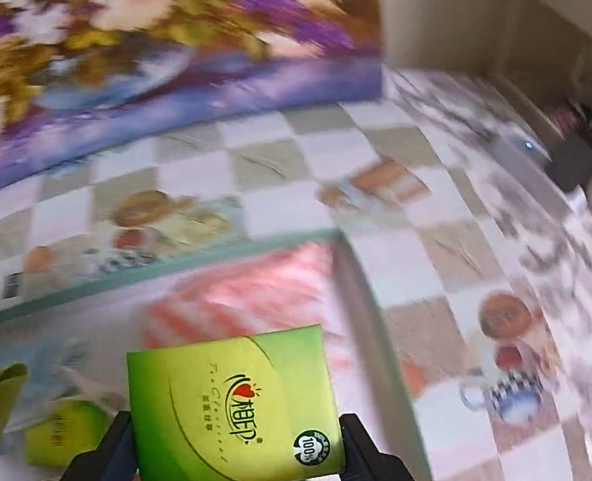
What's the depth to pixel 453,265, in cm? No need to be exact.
~28 centimeters
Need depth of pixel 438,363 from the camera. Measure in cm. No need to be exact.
~23 centimeters
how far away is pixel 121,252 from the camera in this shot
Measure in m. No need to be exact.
~0.27 meters
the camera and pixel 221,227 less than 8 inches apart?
No
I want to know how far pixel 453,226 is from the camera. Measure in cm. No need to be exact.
~30 centimeters
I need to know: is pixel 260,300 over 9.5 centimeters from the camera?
Yes
